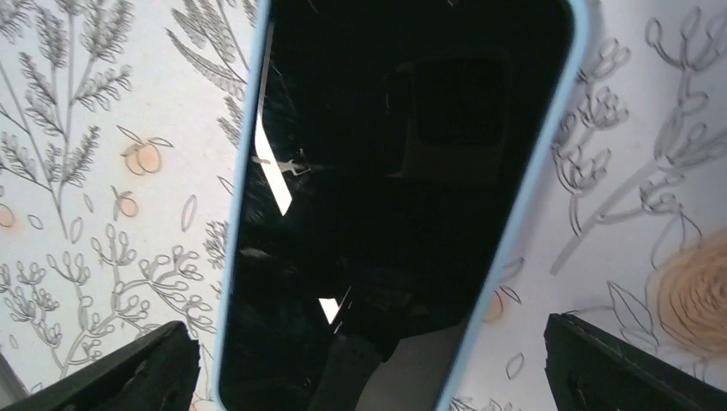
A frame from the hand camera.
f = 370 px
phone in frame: Yep.
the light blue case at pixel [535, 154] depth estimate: 97 millimetres.
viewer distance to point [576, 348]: 85 millimetres.
